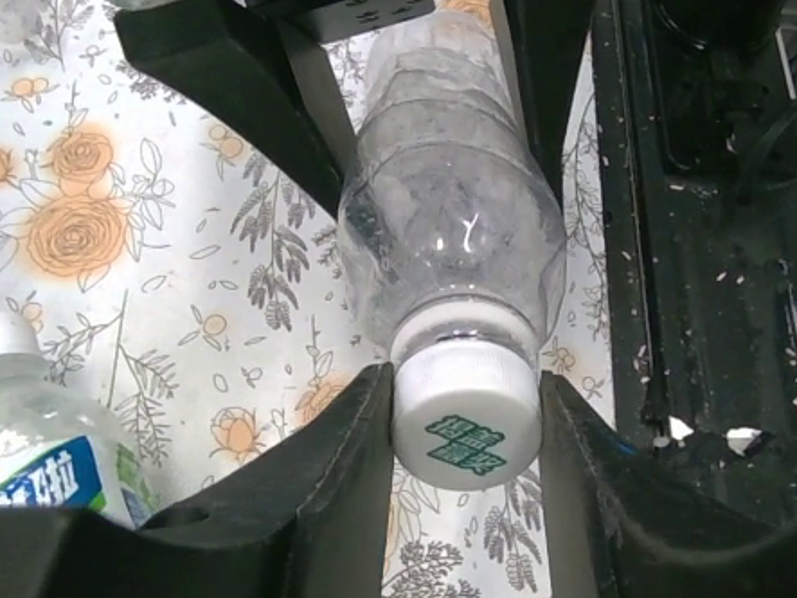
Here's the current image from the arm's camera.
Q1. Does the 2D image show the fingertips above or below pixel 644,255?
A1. below

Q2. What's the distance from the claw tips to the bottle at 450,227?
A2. approx. 3.5 centimetres

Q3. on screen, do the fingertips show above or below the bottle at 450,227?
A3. below

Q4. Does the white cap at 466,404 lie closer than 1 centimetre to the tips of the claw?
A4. no

